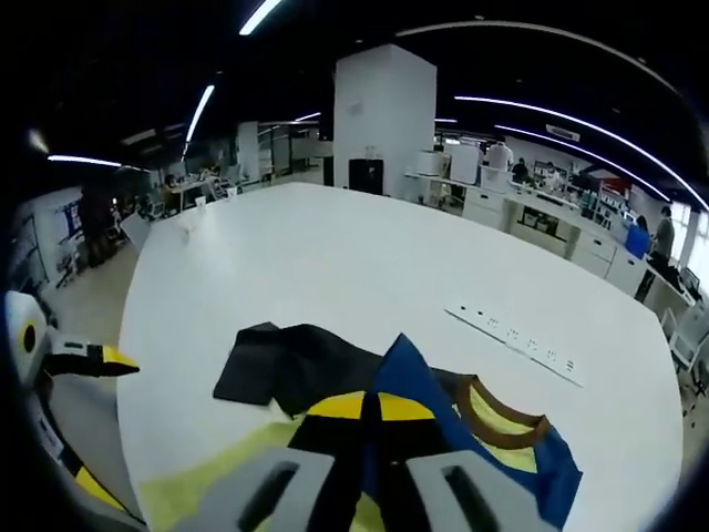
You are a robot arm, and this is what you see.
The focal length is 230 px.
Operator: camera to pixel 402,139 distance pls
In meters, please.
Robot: Roughly 2.455 m.
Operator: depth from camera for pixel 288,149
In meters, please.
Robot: Roughly 5.167 m.
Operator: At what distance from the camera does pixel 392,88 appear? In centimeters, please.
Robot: Roughly 209.5 cm.
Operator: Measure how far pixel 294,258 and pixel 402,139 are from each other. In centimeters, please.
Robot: Roughly 264.1 cm.
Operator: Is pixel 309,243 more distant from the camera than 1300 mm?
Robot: No.
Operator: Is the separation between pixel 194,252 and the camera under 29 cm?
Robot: No.
